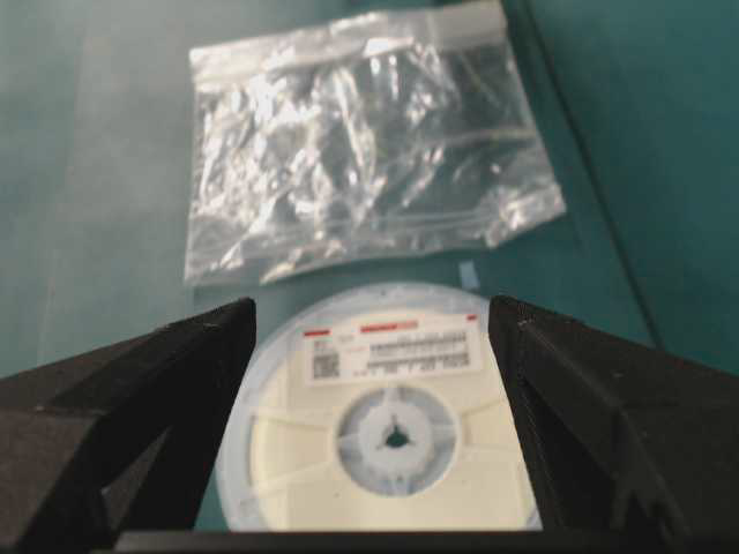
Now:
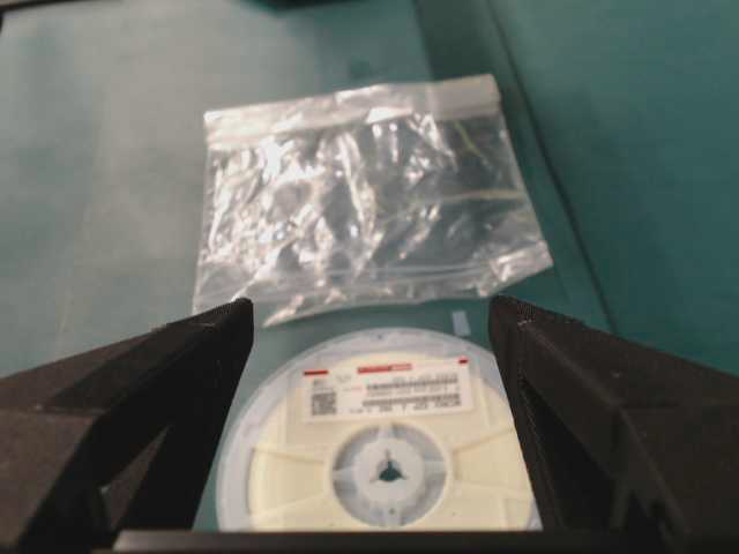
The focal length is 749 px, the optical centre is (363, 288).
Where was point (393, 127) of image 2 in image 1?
[392, 61]
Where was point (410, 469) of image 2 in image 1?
[418, 434]
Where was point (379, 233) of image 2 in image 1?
[380, 179]
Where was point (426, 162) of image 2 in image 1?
[429, 99]
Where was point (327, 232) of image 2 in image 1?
[324, 179]
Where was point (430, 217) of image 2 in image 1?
[434, 160]
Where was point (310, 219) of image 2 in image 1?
[306, 166]
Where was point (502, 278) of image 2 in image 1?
[512, 226]
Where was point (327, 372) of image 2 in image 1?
[328, 332]
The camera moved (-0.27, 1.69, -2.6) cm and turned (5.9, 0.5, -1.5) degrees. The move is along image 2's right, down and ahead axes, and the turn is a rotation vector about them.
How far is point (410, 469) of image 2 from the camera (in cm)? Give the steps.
Match in image 1: (418, 434)
Lens distortion: small
With the camera's turn undone = (418, 434) rotated by (-5.9, -0.5, 1.5) degrees = (408, 517)
Parallax in y = 517 - 469 = 48 px
Pixels from centre = 517 - 288 = 229 px
Depth = (focal length * move down - pixels from centre * move ahead) / parallax = (749 * 1.69 - 229 * (-2.6)) / 48 = (1265.81 - (-595.4)) / 48 = 1861.21 / 48 = 38.8 cm
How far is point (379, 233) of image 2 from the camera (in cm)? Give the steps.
Match in image 1: (380, 179)
Lens distortion: small
With the camera's turn undone = (380, 179) rotated by (-5.9, -0.5, 1.5) degrees = (375, 257)
Parallax in y = 257 - 233 = 24 px
Pixels from centre = 257 - 288 = -31 px
Depth = (focal length * move down - pixels from centre * move ahead) / parallax = (749 * 1.69 - (-31) * (-2.6)) / 24 = (1265.81 - 80.6) / 24 = 1185.21 / 24 = 49.4 cm
